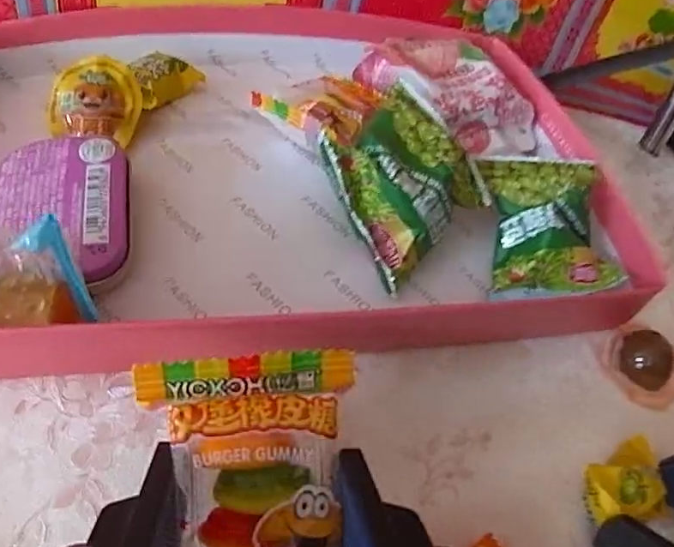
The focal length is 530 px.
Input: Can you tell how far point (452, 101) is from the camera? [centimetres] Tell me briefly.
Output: In camera coordinates, point (452, 101) has a depth of 21.3 cm.
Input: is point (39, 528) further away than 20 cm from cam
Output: no
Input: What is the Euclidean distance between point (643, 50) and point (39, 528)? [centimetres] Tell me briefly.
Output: The straight-line distance between point (643, 50) and point (39, 528) is 35.3 cm.
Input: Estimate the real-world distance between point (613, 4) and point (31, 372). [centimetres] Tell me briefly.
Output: A straight line from point (613, 4) to point (31, 372) would be 34.9 cm long.
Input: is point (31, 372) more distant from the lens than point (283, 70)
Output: no
